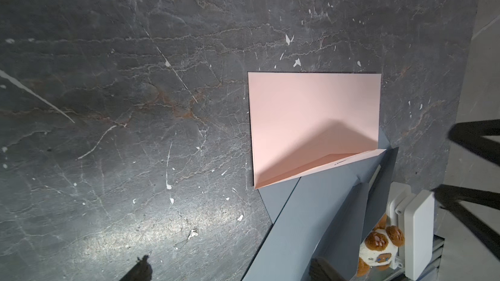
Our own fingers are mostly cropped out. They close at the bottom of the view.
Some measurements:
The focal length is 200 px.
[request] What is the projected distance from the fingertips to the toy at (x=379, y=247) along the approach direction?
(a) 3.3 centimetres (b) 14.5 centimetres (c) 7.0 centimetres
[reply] (b)
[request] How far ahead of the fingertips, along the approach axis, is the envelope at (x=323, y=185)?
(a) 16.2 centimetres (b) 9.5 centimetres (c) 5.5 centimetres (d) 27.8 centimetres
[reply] (a)
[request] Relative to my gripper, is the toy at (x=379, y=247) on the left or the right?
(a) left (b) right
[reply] (b)
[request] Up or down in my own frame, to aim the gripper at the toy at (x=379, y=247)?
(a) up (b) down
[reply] (b)
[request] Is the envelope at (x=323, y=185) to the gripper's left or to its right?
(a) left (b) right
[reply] (b)
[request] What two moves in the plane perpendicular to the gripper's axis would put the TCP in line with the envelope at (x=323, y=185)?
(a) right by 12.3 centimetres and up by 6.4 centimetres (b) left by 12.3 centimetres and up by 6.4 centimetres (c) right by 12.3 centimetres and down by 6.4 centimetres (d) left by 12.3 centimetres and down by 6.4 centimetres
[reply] (c)
